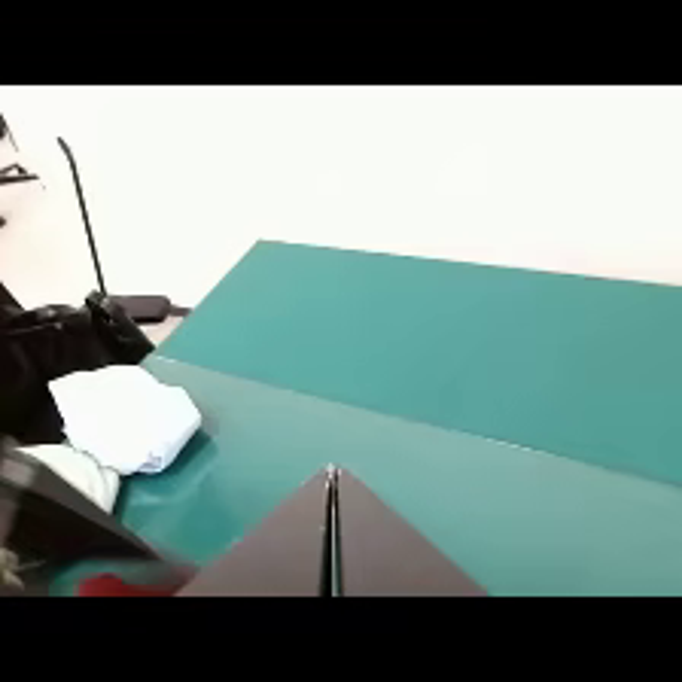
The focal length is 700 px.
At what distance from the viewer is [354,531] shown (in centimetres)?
13.7

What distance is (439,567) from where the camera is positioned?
11.4 cm

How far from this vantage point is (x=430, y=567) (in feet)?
0.375

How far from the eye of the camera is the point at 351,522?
140mm

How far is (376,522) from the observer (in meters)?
0.136

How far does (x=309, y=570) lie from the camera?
4.48 inches

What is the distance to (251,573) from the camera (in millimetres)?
111
